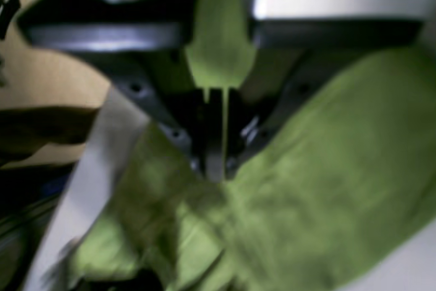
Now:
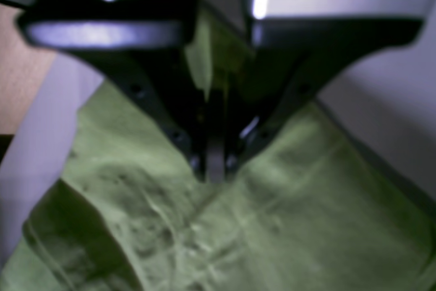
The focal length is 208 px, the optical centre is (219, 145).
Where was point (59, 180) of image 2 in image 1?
hidden
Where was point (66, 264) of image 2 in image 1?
[164, 175]
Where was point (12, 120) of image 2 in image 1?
[56, 94]
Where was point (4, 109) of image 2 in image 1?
[48, 83]
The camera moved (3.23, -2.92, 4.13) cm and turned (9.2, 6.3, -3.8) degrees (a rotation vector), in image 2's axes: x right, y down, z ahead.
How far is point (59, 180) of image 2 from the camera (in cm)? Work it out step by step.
Match in image 1: hidden, so can't triangulate
Depth by eye ≈ 18.3 cm
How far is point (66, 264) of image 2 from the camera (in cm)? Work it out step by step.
Match in image 1: (164, 175)
Lens distortion: too large to triangulate
Depth by eye ≈ 18.1 cm
